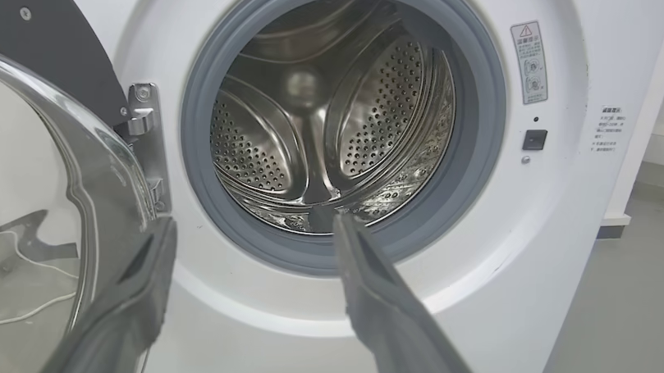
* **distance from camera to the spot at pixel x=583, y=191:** 49 centimeters.
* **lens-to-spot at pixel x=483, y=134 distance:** 46 centimeters.
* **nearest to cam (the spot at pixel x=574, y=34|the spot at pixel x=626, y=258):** The spot at pixel x=574, y=34.
